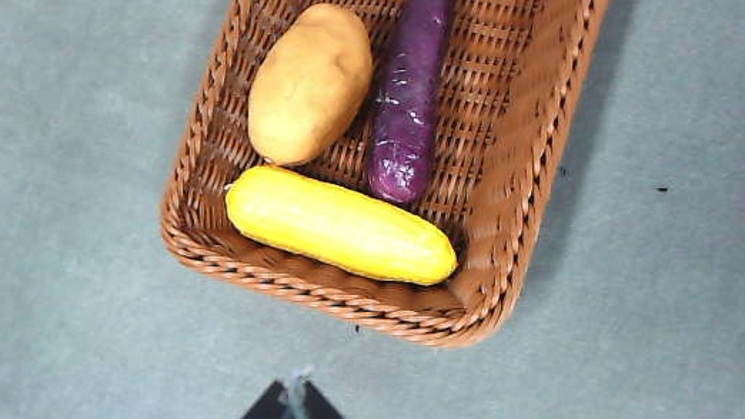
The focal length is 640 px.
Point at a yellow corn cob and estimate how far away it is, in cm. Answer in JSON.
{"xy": [290, 211], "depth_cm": 34.5}
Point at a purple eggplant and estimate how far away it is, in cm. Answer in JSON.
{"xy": [400, 151], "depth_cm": 33.9}
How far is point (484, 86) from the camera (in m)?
0.38
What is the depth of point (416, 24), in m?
0.35
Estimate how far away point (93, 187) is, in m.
0.43
